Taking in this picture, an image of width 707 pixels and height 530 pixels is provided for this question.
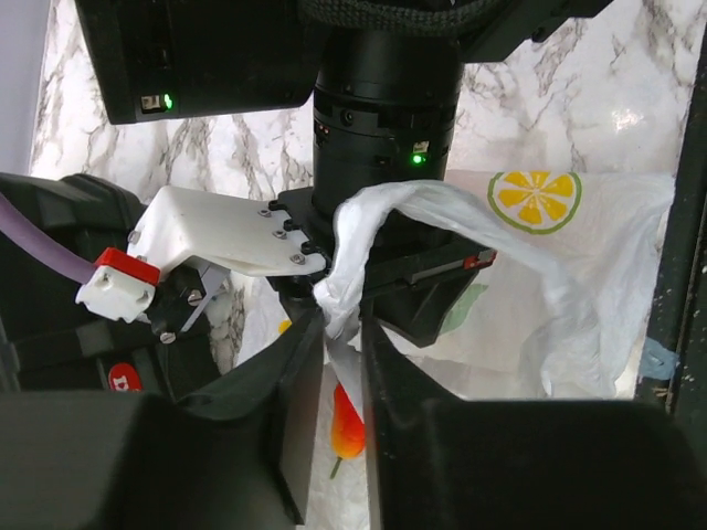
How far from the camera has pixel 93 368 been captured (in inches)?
12.38

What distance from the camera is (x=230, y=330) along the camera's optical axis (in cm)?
46.3

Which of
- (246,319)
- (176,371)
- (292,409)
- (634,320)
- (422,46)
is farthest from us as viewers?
(246,319)

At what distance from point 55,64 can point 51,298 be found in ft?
1.289

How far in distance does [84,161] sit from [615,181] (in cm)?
56.3

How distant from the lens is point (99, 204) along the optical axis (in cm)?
35.2

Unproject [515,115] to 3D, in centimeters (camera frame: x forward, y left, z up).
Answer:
(38.7, -14.3, 13.9)

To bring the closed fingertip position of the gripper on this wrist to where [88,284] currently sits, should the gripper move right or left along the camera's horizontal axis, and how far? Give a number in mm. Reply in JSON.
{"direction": "left", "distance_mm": 76}

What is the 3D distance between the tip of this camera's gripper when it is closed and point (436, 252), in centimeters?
6.0

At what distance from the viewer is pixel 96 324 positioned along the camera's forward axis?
1.039 ft

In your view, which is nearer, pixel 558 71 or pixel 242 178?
pixel 558 71

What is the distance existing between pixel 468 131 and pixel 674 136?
0.166 metres

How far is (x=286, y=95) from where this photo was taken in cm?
13.2

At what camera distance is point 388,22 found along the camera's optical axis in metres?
0.113

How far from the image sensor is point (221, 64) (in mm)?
114

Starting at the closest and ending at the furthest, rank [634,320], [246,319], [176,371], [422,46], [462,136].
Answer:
[422,46], [634,320], [176,371], [462,136], [246,319]

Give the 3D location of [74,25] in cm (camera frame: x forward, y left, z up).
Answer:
(52.8, 34.8, 30.2)

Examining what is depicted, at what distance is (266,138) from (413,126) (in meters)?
0.336

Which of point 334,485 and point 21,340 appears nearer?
point 21,340

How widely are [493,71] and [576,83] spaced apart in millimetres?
72

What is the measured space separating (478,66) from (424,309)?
0.272m

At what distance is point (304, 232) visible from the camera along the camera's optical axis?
0.183 meters

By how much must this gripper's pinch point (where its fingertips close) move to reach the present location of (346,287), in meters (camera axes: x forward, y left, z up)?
(-0.006, -0.003, 0.013)

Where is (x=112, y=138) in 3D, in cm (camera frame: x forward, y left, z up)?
(51.0, 29.1, 15.7)

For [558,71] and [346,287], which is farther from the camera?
[558,71]

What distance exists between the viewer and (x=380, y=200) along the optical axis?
0.143 m

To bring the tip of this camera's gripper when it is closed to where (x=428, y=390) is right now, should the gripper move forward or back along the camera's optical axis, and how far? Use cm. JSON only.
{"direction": "back", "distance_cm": 6.8}
